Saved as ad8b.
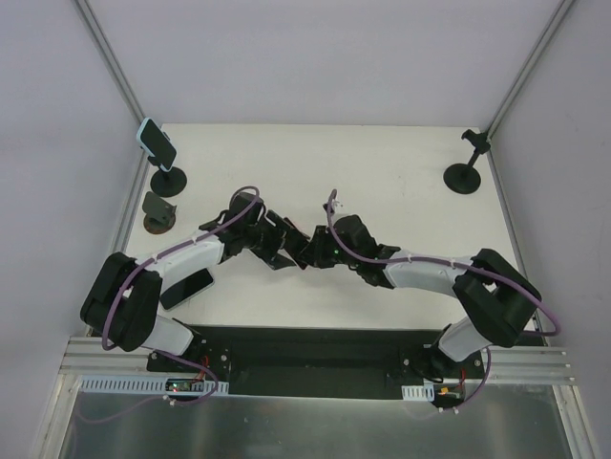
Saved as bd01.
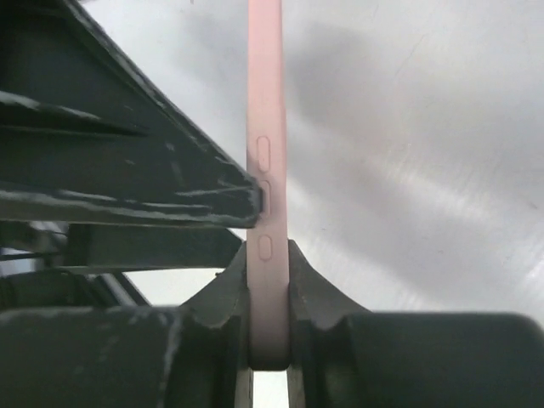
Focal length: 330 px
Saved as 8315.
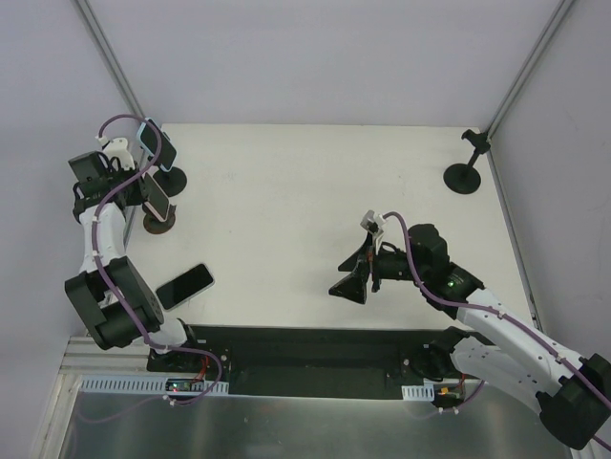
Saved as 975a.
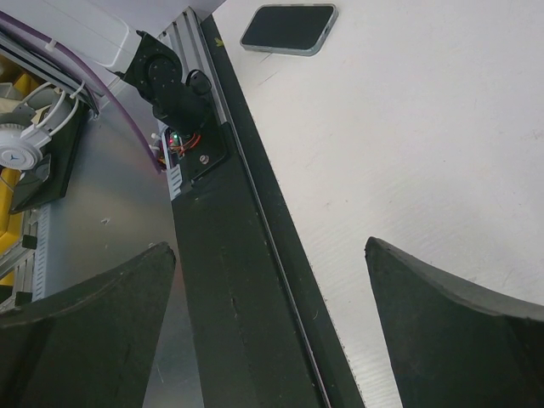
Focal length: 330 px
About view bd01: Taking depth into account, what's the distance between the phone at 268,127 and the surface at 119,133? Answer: 4.4 cm.
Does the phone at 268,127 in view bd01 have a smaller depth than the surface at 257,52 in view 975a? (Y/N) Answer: Y.
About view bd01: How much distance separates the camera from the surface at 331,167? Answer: 21.2 cm.
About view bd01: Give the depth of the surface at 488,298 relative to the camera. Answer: 16.3 cm.
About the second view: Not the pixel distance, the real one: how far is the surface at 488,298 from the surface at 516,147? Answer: 7.5 cm.
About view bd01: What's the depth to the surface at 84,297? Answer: 38.5 cm.
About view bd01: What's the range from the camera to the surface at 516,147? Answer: 15.7 cm.
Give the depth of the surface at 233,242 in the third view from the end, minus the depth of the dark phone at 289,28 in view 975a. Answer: -31.1 cm.
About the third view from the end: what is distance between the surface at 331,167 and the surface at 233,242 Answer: 9.1 cm.
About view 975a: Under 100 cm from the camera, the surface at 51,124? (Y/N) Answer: Y.
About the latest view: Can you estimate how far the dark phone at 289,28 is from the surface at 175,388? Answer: 48.6 cm.
